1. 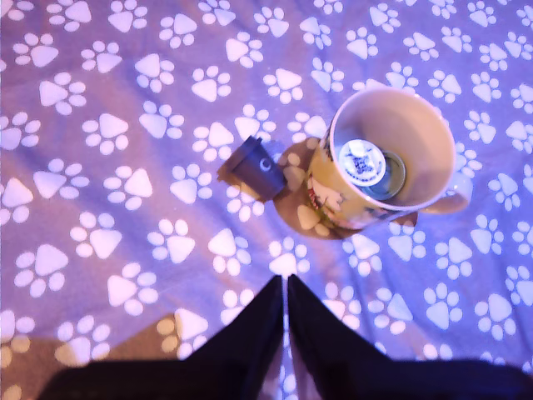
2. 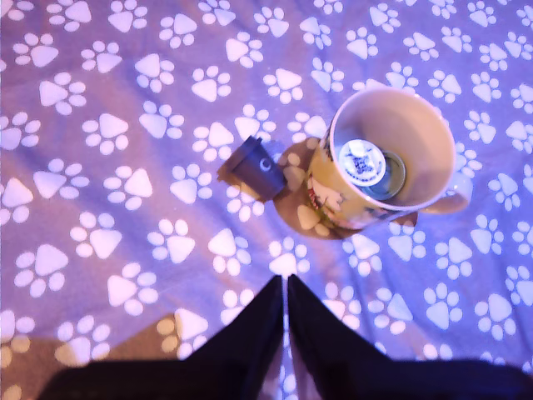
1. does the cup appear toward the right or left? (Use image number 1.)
Right
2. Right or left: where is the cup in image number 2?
Right
